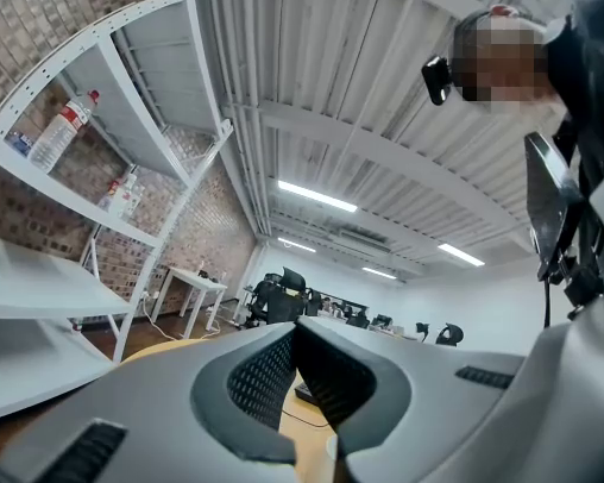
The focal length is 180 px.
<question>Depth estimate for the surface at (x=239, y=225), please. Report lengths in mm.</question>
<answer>Estimated at 3560 millimeters.</answer>
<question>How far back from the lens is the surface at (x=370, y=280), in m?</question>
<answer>Roughly 4.470 meters from the viewpoint.</answer>
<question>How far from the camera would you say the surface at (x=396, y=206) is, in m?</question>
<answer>Roughly 2.794 meters from the viewpoint.</answer>
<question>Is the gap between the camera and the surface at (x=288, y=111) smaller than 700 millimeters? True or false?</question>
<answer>false</answer>
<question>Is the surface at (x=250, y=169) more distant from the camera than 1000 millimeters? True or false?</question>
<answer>true</answer>
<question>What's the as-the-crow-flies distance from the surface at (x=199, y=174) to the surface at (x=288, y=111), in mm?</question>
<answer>I get 1283 millimeters.</answer>
